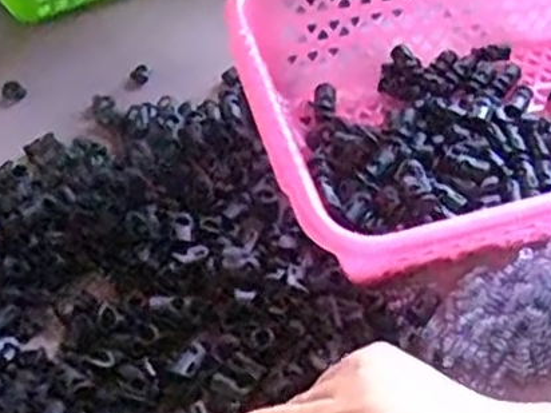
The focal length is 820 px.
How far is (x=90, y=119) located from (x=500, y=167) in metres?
0.26

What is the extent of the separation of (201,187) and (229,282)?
73mm

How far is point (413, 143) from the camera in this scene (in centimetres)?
49.4

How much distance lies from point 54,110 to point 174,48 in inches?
3.80

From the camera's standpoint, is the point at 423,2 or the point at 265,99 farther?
the point at 423,2

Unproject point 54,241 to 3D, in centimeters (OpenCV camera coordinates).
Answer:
(-11.5, 1.8, 45.0)

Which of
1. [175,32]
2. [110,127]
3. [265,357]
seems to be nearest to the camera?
[265,357]

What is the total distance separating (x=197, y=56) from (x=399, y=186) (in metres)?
0.20

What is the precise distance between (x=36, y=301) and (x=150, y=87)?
0.18 m

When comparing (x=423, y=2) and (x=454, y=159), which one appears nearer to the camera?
(x=454, y=159)

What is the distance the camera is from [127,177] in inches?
18.57

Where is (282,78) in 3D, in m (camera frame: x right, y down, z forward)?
(0.005, -0.084, 0.536)

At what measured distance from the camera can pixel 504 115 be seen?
0.52m

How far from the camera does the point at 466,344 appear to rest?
41.5cm

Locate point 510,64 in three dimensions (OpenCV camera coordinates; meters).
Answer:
(0.162, -0.098, 0.553)

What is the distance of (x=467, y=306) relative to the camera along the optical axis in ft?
1.41

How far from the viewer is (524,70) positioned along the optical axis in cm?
56.0

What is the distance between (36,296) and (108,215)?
0.05m

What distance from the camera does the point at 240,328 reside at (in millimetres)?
419

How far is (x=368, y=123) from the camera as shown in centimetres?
52.2

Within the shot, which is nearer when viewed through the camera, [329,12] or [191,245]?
[191,245]

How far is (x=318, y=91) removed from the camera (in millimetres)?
531

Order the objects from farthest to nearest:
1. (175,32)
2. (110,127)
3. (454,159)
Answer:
(175,32), (110,127), (454,159)
